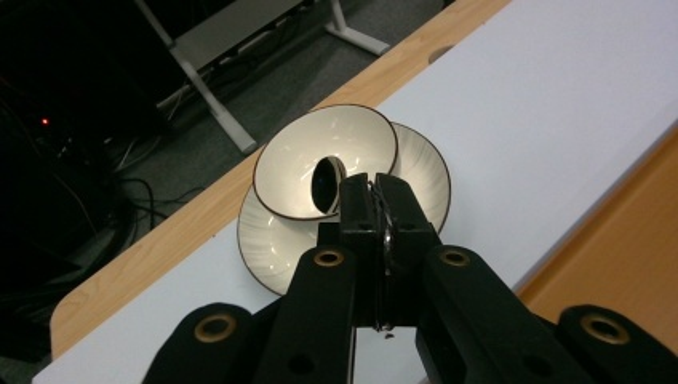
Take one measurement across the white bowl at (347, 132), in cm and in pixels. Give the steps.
Actual size: about 11.2 cm
Edges: (264, 205), (382, 115)
Apparent size = sqrt((382 - 264)^2 + (205 - 115)^2) = 148 px
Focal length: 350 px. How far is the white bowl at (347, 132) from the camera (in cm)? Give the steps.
Depth = focal length * actual size / apparent size = 350 * 11.2 / 148 = 26.5 cm
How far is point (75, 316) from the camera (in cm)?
36.8
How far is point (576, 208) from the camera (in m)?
0.250
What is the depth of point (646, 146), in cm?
26.2
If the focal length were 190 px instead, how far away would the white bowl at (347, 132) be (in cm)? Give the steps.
Depth = focal length * actual size / apparent size = 190 * 11.2 / 148 = 14.4 cm
